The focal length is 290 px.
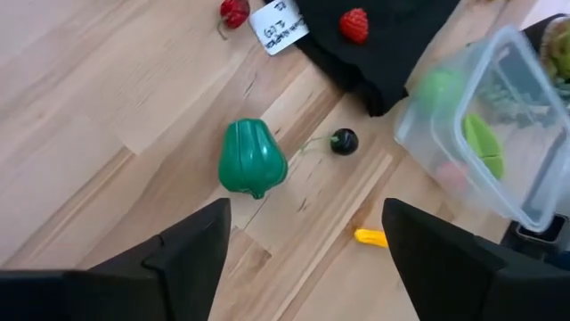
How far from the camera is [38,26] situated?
0.174 m

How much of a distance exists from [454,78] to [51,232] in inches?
12.66

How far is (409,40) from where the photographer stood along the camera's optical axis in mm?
282

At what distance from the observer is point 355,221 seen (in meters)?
0.287

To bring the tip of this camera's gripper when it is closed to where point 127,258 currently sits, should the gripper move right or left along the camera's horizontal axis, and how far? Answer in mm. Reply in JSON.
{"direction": "left", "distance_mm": 44}

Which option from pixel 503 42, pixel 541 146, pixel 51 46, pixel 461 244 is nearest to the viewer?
pixel 461 244

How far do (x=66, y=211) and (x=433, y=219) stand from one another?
21.1cm

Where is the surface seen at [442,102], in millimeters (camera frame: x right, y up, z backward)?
(129, 50, -238)

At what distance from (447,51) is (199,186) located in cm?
31.3

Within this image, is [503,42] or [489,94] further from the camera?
[489,94]

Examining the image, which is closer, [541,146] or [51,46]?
[51,46]

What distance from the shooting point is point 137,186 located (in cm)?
20.2

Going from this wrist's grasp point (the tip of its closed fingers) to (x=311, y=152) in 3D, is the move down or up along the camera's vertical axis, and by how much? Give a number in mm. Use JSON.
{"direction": "up", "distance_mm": 28}

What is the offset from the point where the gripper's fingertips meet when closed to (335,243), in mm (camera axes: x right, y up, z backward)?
(36, -59, -168)

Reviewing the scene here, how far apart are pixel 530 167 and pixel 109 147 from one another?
1.338 feet

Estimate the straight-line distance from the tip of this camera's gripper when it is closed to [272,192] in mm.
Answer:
139

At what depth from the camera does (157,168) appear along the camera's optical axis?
20.7cm

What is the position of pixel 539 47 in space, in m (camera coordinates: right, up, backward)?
(0.276, 0.126, -0.312)

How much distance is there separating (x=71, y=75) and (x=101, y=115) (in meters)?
0.029

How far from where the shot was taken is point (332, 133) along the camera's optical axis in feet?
0.886

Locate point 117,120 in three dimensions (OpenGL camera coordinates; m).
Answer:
(-0.115, 0.029, -0.194)

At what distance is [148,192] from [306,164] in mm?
130

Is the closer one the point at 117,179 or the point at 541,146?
the point at 117,179

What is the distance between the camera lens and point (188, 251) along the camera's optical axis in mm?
69

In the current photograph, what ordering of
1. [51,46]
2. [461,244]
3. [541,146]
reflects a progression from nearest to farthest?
[461,244] → [51,46] → [541,146]

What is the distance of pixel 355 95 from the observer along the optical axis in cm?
27.9

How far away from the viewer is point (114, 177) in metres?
0.195
